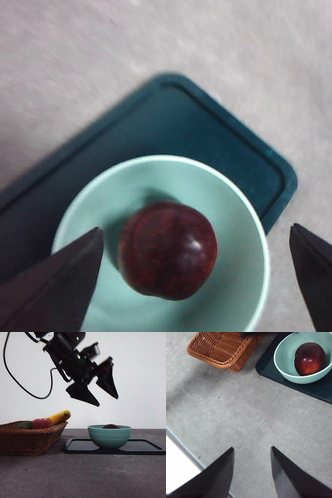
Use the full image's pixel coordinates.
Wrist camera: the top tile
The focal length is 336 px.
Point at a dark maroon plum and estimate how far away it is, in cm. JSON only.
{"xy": [169, 249], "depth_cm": 19.2}
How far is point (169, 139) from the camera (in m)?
0.29
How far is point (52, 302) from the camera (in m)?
0.09
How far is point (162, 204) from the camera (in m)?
0.22
